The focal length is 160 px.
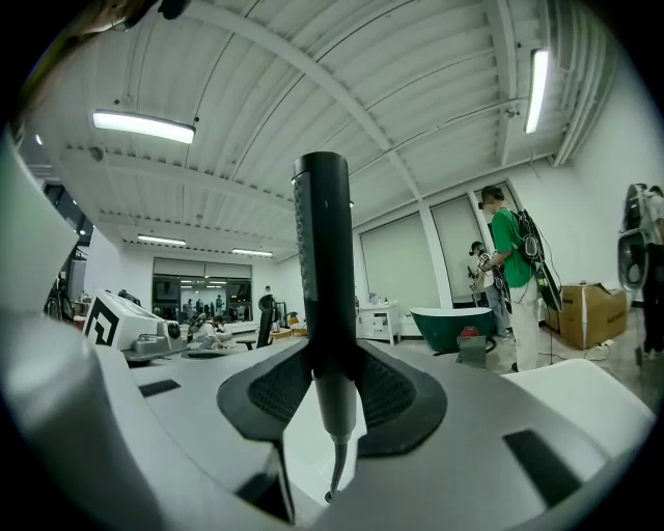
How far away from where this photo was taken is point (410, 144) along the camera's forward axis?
1752mm

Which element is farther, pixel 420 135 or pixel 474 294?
pixel 474 294

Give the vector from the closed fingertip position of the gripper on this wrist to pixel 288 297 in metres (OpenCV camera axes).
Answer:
(-1.576, 1.083, 5.089)

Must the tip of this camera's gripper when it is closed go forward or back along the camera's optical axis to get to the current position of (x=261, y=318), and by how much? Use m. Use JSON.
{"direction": "forward", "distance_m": 1.296}

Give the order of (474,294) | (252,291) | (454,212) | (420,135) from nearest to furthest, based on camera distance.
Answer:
1. (420,135)
2. (474,294)
3. (454,212)
4. (252,291)

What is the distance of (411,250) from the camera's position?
122.95 inches

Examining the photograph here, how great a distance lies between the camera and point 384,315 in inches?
110.29

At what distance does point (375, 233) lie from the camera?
3732 millimetres

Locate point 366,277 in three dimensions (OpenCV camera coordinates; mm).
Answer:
(778, 327, 3781)

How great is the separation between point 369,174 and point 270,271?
4700mm

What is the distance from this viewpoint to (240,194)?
2108 millimetres

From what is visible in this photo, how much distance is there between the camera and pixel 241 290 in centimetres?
485.1

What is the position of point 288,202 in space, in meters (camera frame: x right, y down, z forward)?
(-0.870, -1.161, 2.781)

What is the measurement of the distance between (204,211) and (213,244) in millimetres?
1900

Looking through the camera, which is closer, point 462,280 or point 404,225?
point 462,280

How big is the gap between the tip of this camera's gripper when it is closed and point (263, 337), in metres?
1.584

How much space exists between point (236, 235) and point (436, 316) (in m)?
4.677

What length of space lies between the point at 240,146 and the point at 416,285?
12.297 feet

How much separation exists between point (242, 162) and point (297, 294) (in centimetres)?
399.2

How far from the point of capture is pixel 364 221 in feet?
11.786

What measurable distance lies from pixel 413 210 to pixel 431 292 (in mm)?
1764

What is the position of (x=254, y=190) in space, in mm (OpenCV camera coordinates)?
(-1333, -1227, 2292)

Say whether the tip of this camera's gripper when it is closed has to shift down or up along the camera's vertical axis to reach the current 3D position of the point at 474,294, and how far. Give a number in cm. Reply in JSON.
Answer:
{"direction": "down", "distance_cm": 47.5}

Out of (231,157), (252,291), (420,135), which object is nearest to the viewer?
(420,135)

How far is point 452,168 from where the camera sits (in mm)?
2139

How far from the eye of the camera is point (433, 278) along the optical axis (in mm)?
2789

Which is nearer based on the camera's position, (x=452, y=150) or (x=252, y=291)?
(x=452, y=150)
